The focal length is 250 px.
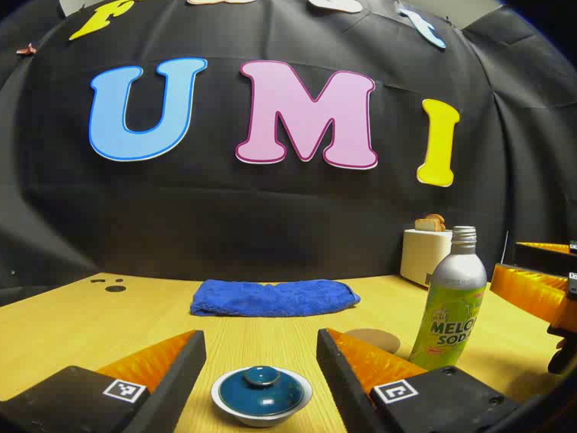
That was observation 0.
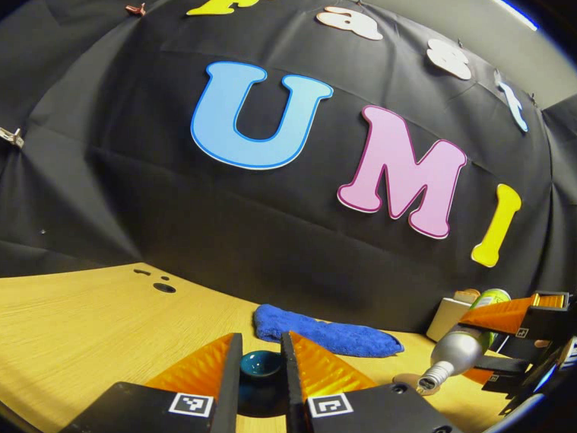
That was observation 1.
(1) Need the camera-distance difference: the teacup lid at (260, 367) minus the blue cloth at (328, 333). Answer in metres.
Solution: -0.351 m.
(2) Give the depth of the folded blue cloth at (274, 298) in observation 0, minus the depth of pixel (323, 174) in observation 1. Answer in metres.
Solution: -0.121 m.
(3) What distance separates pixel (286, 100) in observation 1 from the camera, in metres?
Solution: 0.575 m.
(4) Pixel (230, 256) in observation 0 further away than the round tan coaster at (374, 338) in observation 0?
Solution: Yes.
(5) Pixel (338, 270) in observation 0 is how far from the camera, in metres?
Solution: 0.662 m.
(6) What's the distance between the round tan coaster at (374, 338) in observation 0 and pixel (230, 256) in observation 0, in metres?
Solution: 0.416 m.
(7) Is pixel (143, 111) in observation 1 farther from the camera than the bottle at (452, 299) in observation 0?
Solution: Yes.
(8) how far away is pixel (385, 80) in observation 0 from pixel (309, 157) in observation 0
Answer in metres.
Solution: 0.387 m.
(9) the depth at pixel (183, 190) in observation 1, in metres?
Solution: 0.569 m.
